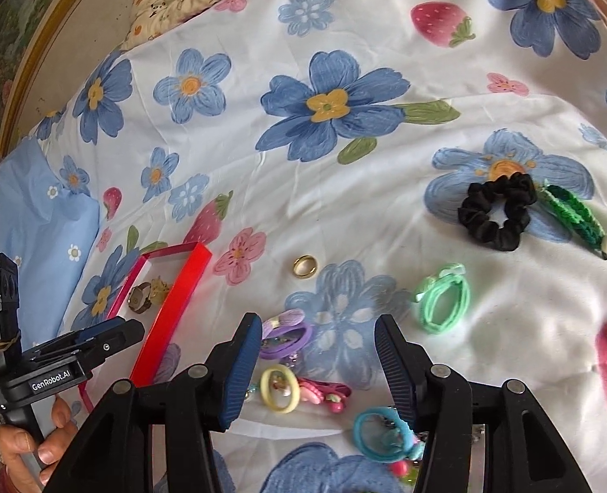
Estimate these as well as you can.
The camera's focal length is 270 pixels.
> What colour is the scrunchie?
Black.
> is the surface at (x=226, y=277) further away than 100 millimeters from cam
True or false?
true
> How far is the surface at (x=253, y=135) beyond the surface at (x=268, y=340) as seen from the camera?
approximately 272 millimeters
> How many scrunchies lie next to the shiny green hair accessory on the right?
One.
> what is distance of the spot at (x=323, y=391) to the camera
approximately 156 millimeters
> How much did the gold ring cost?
Can't tell from the photo.
